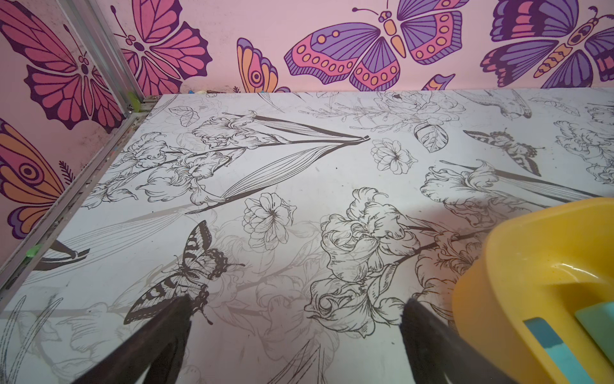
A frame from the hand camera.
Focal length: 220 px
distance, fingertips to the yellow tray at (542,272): 220 millimeters
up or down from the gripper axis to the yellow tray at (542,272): down
